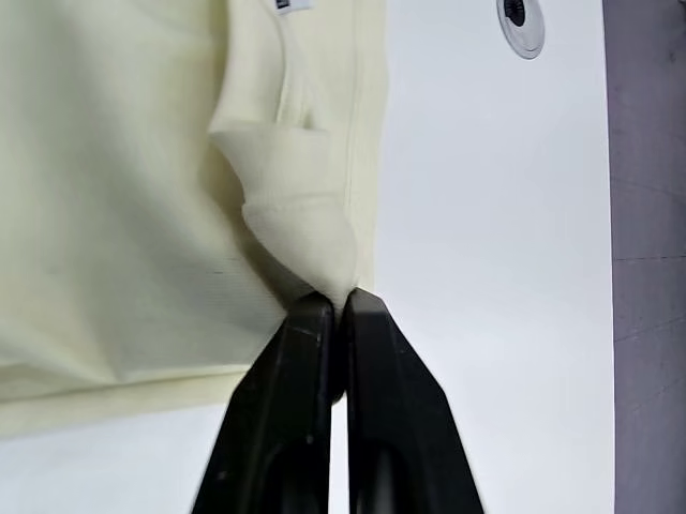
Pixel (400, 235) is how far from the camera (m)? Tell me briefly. The range from the camera to pixel (400, 235) is 0.187 m.
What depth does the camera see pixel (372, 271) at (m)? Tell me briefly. Pixel (372, 271) appears at a camera distance of 0.175 m.
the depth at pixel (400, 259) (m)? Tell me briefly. From the lens, pixel (400, 259) is about 0.187 m away.
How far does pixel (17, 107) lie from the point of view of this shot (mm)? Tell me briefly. Along the camera's viewing axis, pixel (17, 107) is 105 mm out.
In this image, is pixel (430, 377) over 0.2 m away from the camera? no
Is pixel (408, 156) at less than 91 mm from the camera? no
